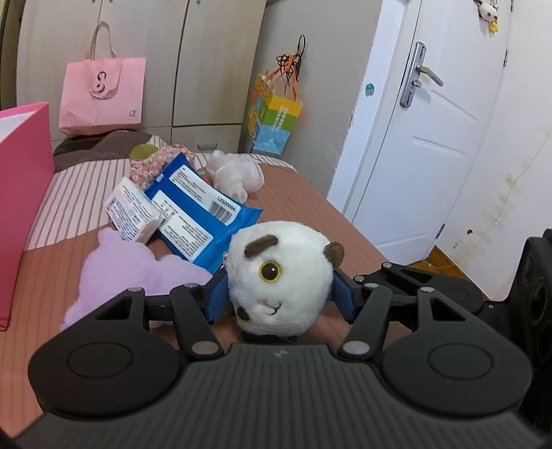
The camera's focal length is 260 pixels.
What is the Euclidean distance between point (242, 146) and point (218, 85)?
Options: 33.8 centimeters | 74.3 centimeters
33.8 centimeters

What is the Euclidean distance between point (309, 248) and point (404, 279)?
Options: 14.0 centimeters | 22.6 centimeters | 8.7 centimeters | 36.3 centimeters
8.7 centimeters

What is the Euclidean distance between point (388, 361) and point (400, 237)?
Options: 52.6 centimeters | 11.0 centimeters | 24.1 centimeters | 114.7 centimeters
114.7 centimeters

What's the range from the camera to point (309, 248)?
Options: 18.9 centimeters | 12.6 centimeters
12.6 centimeters

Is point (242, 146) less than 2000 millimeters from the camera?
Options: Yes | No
Yes

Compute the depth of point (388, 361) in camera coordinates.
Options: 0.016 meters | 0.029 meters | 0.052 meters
0.052 meters

